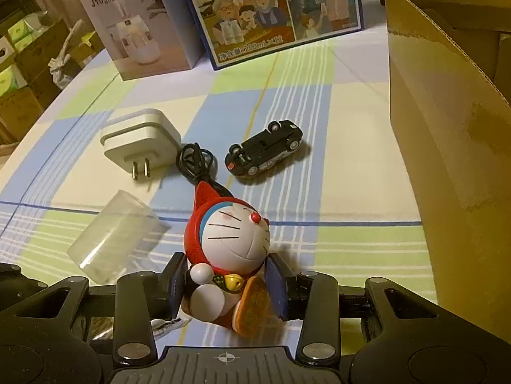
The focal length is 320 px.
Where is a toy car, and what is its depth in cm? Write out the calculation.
Location: (260, 152)
Edge pixels: (228, 169), (298, 128)
Span in pixels = sqrt((298 - 228)**2 + (169 - 128)**2) = 81 px
True span ~ 6.6 cm
Distance from the camera = focal length * true span / span in pixels = 320 * 6.6 / 81 = 26.1 cm
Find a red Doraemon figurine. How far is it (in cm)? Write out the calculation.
Location: (227, 238)
Edge pixels: (224, 326), (228, 197)
Span in pixels = sqrt((228 - 224)**2 + (326 - 197)**2) = 129 px
True span ~ 5.7 cm
Distance from the camera = focal length * true span / span in pixels = 320 * 5.7 / 129 = 14.1 cm
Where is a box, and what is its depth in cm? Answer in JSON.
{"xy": [134, 4], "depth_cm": 35.8}
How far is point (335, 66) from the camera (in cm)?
33.1
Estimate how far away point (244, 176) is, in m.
0.250
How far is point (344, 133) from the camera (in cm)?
25.8
